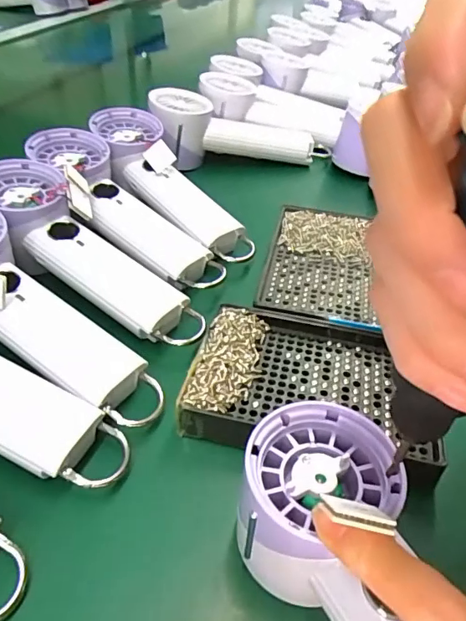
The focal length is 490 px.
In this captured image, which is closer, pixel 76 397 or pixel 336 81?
pixel 76 397

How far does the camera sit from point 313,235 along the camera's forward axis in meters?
0.398

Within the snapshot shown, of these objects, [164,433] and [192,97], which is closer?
[164,433]

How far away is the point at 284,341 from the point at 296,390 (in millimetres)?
40

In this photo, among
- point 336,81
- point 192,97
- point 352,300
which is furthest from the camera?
point 336,81

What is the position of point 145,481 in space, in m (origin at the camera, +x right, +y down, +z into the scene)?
(-0.046, 0.089, 0.257)

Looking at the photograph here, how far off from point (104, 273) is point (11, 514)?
152 mm

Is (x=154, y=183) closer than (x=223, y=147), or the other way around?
(x=154, y=183)

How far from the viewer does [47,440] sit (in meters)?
0.240

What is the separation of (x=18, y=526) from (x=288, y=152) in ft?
1.409

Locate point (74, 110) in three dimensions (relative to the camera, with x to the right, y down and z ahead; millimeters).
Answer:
(-399, -504, 1248)

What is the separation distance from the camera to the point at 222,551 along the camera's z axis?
24.7 cm

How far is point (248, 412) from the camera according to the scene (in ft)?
0.879

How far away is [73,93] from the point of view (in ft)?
3.946

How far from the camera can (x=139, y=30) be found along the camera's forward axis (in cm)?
141.2

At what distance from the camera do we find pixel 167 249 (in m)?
0.364

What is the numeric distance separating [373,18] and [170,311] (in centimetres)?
98.7

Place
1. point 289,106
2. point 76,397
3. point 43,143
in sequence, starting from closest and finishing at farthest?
point 76,397, point 43,143, point 289,106

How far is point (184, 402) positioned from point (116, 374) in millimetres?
43

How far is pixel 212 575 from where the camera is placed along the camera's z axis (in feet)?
0.789

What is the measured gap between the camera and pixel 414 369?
0.137 m

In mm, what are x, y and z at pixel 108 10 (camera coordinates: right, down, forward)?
(-271, -652, 1074)

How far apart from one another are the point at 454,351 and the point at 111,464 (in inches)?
7.32
